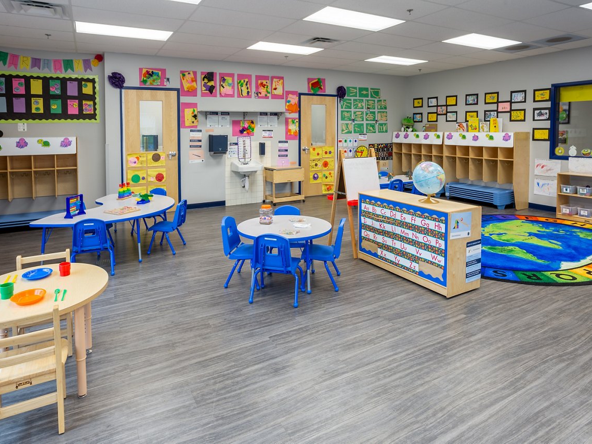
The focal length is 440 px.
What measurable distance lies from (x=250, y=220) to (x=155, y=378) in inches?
97.7

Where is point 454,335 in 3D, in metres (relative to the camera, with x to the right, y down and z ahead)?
(1.31, 0.94, 3.61)

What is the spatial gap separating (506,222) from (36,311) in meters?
7.42

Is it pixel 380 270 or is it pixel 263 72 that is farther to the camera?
pixel 263 72

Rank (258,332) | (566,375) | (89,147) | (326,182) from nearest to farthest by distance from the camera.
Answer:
(566,375), (258,332), (89,147), (326,182)

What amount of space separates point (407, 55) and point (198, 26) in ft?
14.1

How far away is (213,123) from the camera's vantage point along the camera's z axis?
365 inches

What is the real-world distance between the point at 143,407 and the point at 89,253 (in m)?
4.01

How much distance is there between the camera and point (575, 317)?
3.89 metres

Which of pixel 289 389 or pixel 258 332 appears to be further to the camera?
pixel 258 332

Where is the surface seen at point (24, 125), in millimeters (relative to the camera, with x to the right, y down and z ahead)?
(-4799, -1706, 7739)

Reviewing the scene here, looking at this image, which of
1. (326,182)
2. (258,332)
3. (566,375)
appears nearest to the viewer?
(566,375)

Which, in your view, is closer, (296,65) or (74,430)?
(74,430)

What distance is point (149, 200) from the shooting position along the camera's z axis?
638 centimetres

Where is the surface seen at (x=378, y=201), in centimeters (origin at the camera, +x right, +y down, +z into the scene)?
(98, -25, 523)

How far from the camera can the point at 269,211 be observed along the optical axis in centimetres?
498

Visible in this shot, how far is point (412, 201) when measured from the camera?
15.8ft

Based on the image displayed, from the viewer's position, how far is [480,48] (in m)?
7.83

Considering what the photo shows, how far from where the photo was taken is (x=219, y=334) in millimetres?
3691

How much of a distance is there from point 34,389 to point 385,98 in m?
10.6

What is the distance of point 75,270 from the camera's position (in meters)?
3.14

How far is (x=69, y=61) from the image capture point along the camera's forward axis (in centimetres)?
799

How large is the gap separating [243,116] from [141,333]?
6.73 m
